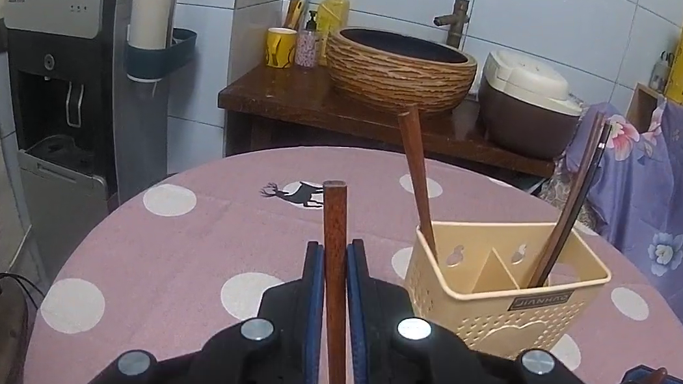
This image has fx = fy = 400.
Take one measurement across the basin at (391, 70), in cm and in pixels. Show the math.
Real size ≈ 34.0 cm
Opposite edges: (327, 55), (468, 89)
Size in pixels = sqrt((468 - 327)^2 + (89 - 55)^2) = 145 px
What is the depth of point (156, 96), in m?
0.891
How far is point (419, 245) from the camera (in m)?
0.245
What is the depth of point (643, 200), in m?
0.774
